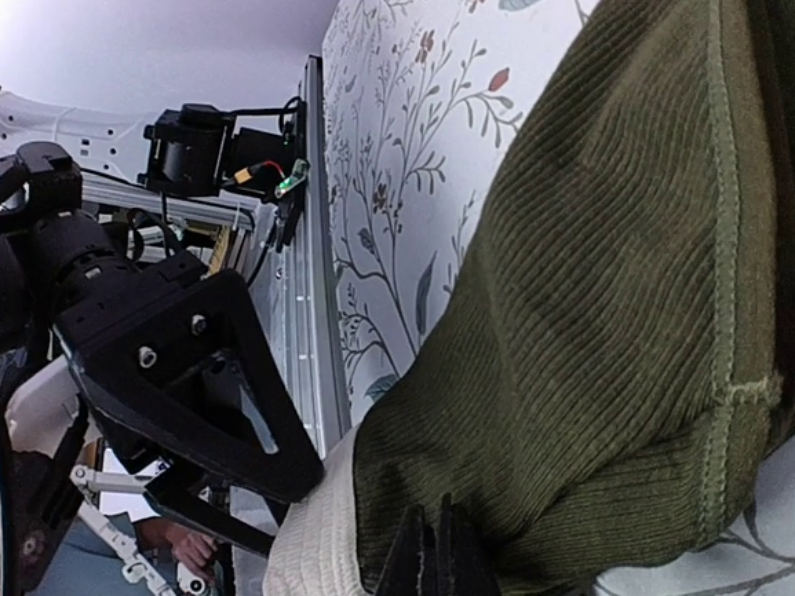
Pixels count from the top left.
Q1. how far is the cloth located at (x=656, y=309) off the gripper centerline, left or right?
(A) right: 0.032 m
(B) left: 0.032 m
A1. A

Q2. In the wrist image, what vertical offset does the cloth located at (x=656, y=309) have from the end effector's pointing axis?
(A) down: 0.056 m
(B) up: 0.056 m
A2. B

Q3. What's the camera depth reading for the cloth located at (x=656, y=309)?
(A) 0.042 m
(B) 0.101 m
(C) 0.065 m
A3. C

